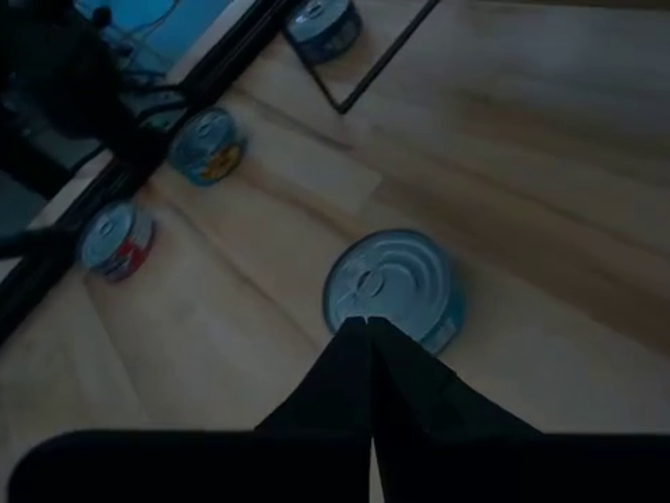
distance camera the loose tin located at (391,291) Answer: About 27.9cm
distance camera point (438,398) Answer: About 6.5cm
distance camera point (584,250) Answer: About 26.5cm
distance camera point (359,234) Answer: About 35.1cm
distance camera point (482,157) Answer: About 33.2cm
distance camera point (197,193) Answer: About 48.9cm
